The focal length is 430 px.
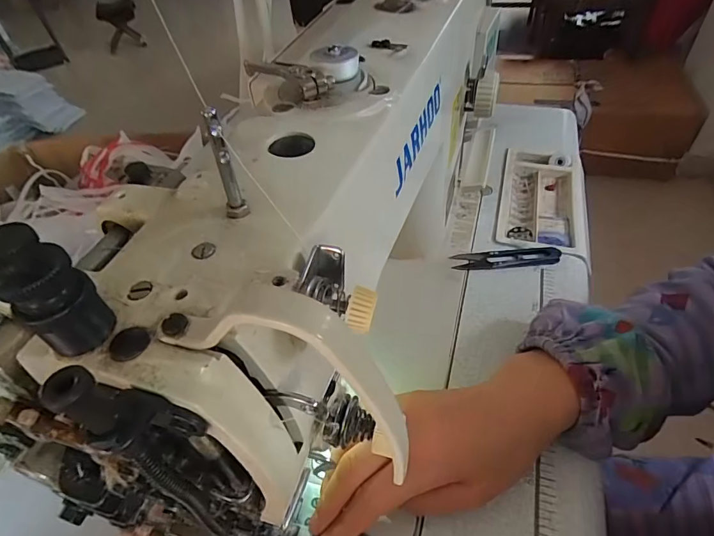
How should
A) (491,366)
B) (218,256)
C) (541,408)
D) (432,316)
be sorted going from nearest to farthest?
1. (218,256)
2. (541,408)
3. (491,366)
4. (432,316)

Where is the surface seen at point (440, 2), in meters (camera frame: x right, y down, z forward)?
(0.064, -0.204, 0.331)

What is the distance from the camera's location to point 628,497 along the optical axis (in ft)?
1.352

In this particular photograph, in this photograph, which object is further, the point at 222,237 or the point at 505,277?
the point at 505,277

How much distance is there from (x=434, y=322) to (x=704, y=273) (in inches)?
8.43

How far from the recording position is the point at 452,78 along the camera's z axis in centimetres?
36.6

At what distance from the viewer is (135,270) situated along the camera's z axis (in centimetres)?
14.4

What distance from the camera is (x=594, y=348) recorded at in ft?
0.955

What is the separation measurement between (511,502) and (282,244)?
0.247 metres

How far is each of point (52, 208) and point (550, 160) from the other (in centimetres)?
77.6

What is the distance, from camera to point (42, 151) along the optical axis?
972 mm

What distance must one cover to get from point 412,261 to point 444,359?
0.371ft

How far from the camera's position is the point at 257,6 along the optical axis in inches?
23.44

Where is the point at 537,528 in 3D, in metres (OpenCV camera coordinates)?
(0.116, 0.166, 0.275)

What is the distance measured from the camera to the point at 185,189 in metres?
0.175

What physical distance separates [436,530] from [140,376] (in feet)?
0.783

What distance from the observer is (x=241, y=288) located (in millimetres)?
137

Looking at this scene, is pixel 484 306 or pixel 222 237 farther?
pixel 484 306

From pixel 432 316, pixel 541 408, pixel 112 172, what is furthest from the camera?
pixel 112 172

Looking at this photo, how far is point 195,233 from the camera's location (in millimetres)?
154

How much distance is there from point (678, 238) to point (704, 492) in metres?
1.866

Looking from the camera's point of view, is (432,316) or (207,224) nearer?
(207,224)

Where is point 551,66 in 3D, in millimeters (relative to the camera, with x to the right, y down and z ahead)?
(818, -849, 1809)
